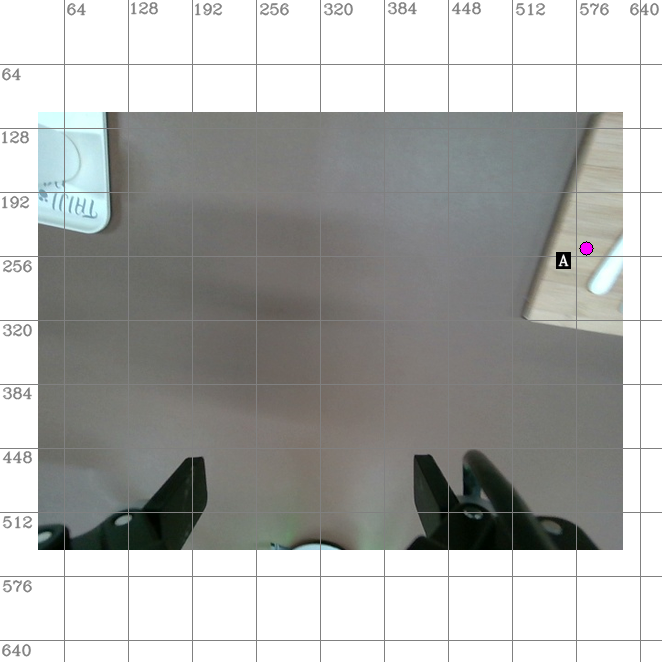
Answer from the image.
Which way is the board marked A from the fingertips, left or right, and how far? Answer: right: 31.7 centimeters
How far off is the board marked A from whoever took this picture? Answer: 41.8 centimeters
